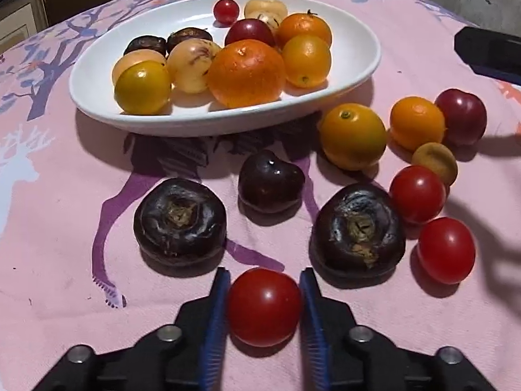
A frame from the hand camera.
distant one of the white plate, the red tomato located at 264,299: the white plate
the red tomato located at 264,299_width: 2.7 cm
